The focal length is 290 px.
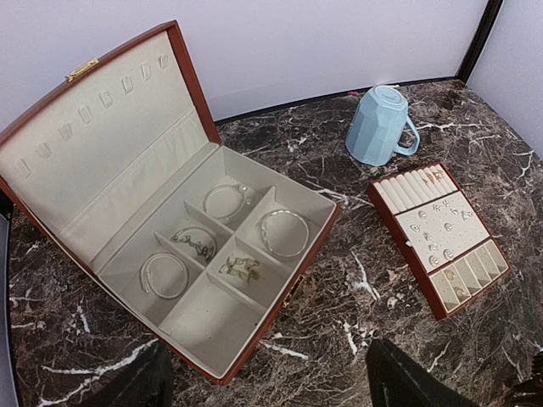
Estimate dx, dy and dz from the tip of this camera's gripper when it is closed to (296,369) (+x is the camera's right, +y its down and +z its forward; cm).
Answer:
(3.2, 12.2, 18.5)

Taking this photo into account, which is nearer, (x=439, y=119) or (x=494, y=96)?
(x=439, y=119)

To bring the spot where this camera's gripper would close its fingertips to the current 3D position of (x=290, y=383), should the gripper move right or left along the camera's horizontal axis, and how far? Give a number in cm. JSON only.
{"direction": "right", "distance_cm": 2.5}

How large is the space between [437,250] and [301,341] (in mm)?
209

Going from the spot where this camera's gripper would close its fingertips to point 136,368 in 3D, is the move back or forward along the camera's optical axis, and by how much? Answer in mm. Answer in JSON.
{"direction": "back", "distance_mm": 22}

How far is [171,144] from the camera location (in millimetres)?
327

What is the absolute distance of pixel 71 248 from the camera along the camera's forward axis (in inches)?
9.87

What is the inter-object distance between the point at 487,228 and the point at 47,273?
0.65 metres

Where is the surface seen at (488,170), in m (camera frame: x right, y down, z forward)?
(0.442, -0.069, 0.454)

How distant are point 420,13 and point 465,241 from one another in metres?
0.49

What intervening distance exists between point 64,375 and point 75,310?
8.5cm

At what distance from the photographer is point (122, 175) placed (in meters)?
0.28

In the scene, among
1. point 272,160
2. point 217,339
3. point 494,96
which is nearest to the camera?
point 217,339

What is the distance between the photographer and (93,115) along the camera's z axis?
0.771 feet

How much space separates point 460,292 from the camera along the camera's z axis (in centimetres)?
30.0

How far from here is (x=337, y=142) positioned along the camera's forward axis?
0.47 metres

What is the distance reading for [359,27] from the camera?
0.46 metres

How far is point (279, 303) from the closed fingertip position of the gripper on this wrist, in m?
0.18

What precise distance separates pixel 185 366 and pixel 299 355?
125mm

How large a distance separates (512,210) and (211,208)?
1.735ft

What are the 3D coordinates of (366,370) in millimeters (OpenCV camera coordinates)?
(113, 184, 274)

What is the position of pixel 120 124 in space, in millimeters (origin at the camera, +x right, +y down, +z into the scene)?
(-146, -82, 263)

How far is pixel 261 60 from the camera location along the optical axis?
0.45 m

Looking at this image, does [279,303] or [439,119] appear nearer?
[279,303]

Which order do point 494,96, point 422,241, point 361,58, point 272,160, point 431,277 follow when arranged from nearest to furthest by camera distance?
point 431,277 → point 422,241 → point 272,160 → point 361,58 → point 494,96

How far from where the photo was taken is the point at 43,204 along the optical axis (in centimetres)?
21.6

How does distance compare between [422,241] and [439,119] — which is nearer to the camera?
[422,241]
